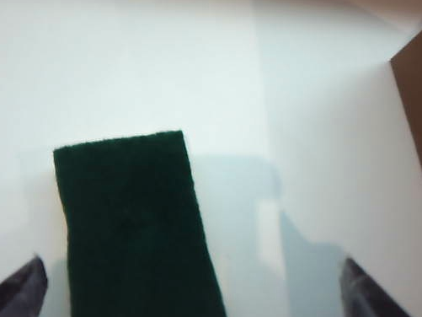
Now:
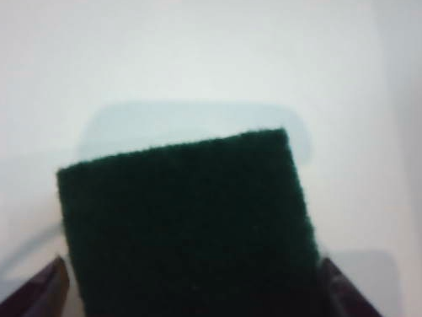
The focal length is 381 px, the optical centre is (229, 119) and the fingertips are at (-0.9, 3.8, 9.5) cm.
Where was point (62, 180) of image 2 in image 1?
[56, 155]
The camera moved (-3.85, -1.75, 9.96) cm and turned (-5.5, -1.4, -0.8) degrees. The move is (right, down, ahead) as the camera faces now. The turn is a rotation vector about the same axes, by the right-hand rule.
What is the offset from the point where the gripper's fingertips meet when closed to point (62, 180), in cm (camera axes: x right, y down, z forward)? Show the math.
In image 1: (56, 155)
Lens distortion: small
With the camera's turn undone = (56, 155) rotated by (5.5, 1.4, 0.8) degrees = (68, 116)
Shift in y = 116 - 180 = -64 px
Pixels from centre = 116 - 119 = -3 px
Depth = (focal length * move down - pixels from centre * move ahead) / shift = (381 * (-1.75) - (-3) * 9.96) / (-64) = (-666.75 - (-29.88)) / (-64) = -636.87 / (-64) = 10.0 cm
Right of the camera = (x - centre x) * depth / focal length = (62 - 229) * 10.0 / 381 = -4.4 cm
Down from the camera = (y - centre y) * depth / focal length = (180 - 119) * 10.0 / 381 = 1.6 cm
Offset = (right, down, depth) - fingertips = (-4.4, 1.6, 10.0) - (-0.9, 3.8, 9.5) = (-3.5, -2.2, 0.5) cm
Would closing now pinch that exact spot? maybe
